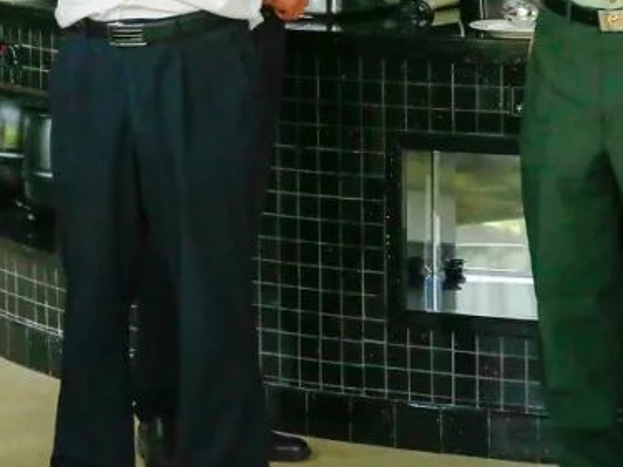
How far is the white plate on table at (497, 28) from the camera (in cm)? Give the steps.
Edges: (468, 28), (533, 29)
Real size ≈ 12.8 cm
Apparent size = √((533 - 468)² + (29 - 28)²) = 65 px
Focal length ≈ 2220 px
Depth = focal length · real size / apparent size = 2220 · 12.8 / 65 = 437.2 cm
